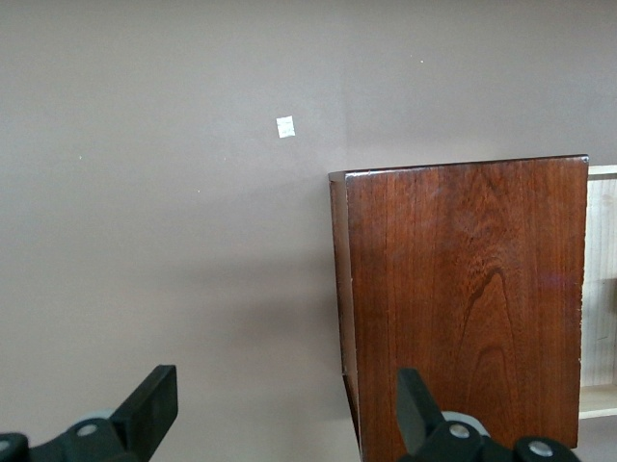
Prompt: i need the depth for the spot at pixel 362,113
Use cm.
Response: About 56.9cm

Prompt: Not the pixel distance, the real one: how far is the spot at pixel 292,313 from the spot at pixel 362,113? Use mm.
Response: About 335mm

